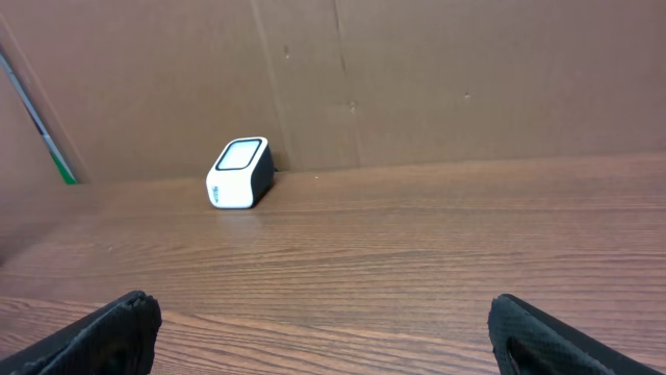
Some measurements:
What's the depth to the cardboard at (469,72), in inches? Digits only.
20.9

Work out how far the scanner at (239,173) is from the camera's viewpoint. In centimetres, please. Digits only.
56.7

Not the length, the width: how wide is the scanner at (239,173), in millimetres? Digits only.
119

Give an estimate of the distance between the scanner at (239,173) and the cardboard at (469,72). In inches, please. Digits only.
16.0

